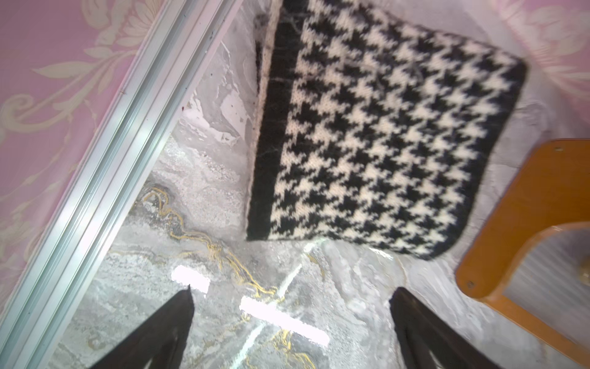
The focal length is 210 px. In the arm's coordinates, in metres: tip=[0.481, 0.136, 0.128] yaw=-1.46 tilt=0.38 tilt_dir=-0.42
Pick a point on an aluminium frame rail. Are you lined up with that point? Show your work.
Aluminium frame rail: pixel (105, 153)
Going straight down, the gripper lands at: (276, 238)
Gap right in the picture ≈ -0.137 m
Gap up in the picture ≈ 0.062 m
Picture right, in the arm's axes = (cos(yaw), sin(yaw)) = (cos(-1.46), sin(-1.46)) = (0.111, -0.994)
Picture up, in the arm's axes = (-sin(yaw), cos(yaw)) = (0.994, 0.111)
Move = gap right * picture right + gap up * picture up = -0.137 * (0.111, -0.994) + 0.062 * (0.994, 0.111) = (0.046, 0.143) m
Target = tip + move = (0.481, 0.136) + (0.046, 0.143) = (0.527, 0.279) m
Length of the move = sqrt(0.046^2 + 0.143^2) = 0.150 m
Lined up (within 0.02 m)? 0.150 >= 0.02, so no
